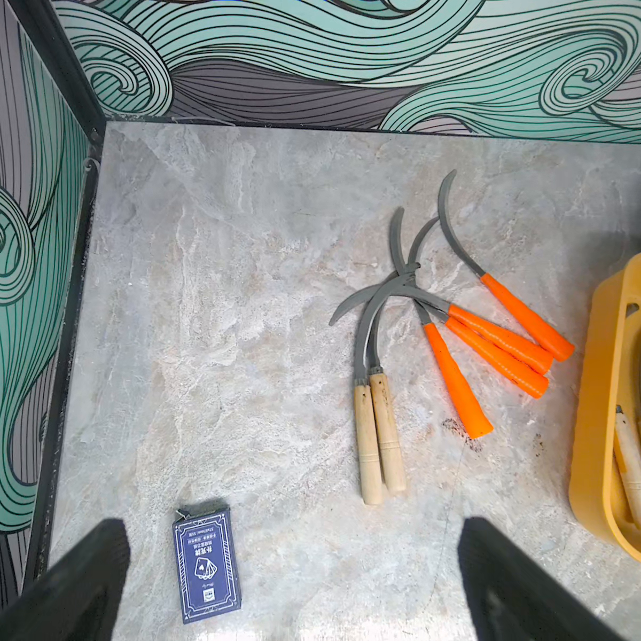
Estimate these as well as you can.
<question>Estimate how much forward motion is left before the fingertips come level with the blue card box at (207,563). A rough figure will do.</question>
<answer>Still 17 centimetres.</answer>
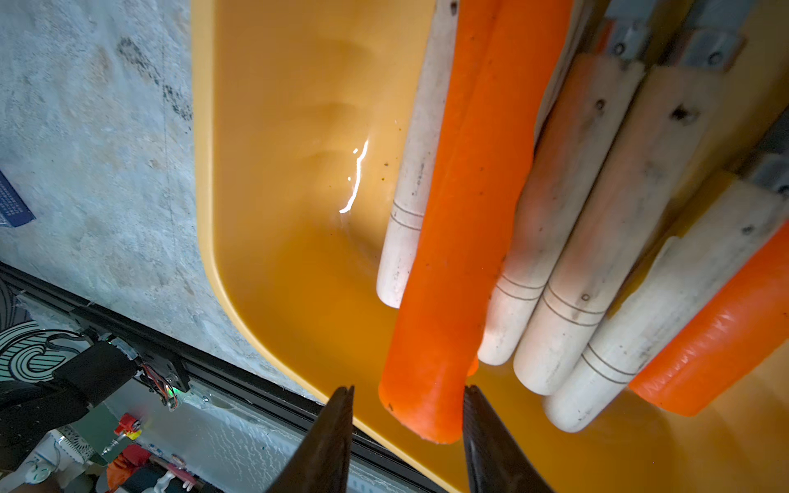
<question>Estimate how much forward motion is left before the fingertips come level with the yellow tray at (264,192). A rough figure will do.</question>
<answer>Still 4 centimetres.</answer>
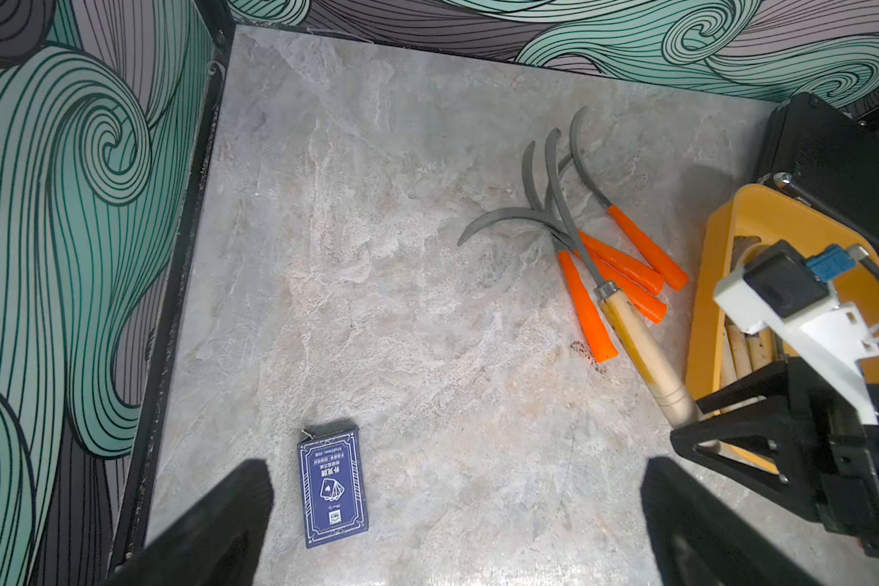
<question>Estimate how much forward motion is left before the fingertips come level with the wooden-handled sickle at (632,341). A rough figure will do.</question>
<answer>Still 16 centimetres.</answer>
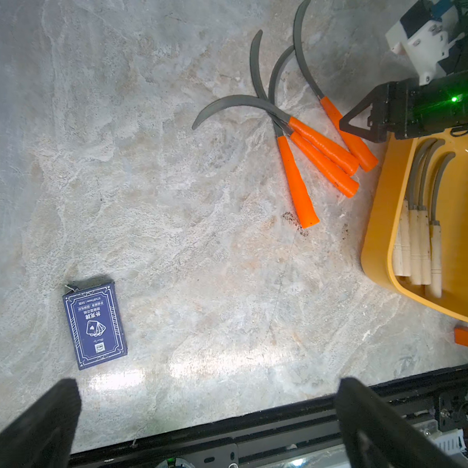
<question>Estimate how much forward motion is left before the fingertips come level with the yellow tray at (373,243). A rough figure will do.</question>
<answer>Still 32 centimetres.</answer>
